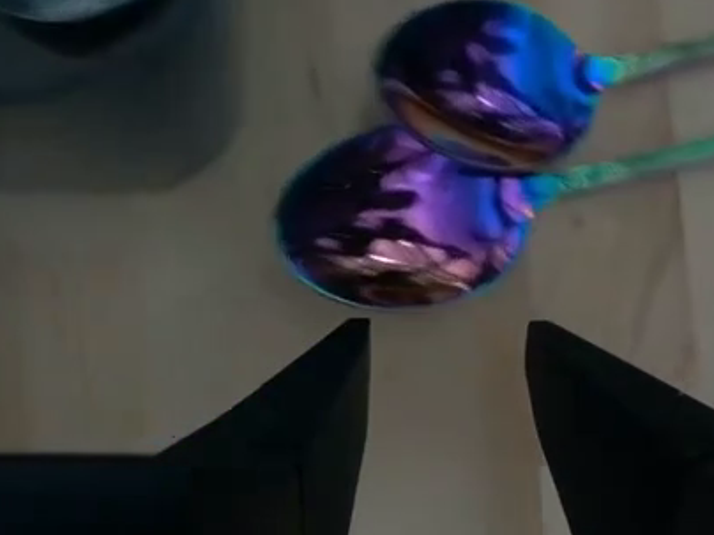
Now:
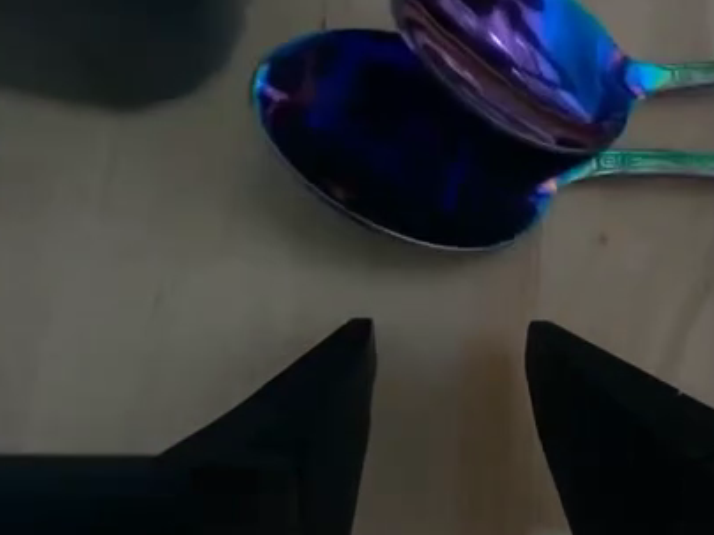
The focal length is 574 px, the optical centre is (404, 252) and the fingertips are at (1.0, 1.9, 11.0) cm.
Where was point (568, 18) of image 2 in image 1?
[533, 43]
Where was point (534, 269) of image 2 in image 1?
[525, 268]
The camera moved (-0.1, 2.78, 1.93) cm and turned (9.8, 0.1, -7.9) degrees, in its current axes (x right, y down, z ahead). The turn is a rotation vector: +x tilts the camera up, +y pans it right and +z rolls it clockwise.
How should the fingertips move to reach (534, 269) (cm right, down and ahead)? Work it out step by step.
In image 1: (525, 268)
Lens distortion: small
With the camera's turn undone = (525, 268) rotated by (-9.8, -0.1, 7.9) degrees = (516, 384)
Parallax in y = 384 - 269 = 115 px
Pixels from centre = 384 - 252 = 132 px
Depth = (focal length × move down - pixels from centre × move ahead) / parallax = (574 × 2.78 - 132 × 1.93) / 115 = (1595.72 - 254.76) / 115 = 1340.96 / 115 = 11.7 cm
Right of the camera = (x - centre x) × depth / focal length = (534 - 404) × 11.7 / 574 = 2.6 cm
Down from the camera = (y - centre y) × depth / focal length = (269 - 252) × 11.7 / 574 = 0.3 cm
From the fingertips = (right, down, depth) - fingertips = (2.6, 0.3, 11.7) - (1.0, 1.9, 11.0) = (1.6, -1.6, 0.7) cm
Would closing now pinch that exact spot? maybe
